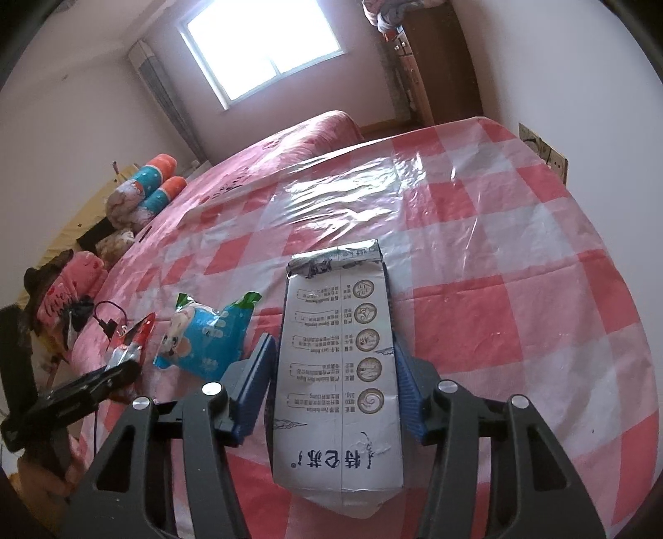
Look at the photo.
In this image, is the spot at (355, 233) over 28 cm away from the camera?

no

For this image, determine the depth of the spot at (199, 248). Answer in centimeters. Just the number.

32.6

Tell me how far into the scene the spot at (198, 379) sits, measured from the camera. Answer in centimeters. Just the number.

16.8

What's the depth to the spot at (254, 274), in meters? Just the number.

0.227

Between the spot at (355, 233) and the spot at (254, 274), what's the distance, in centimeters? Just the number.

9.9

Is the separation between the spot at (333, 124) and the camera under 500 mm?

no

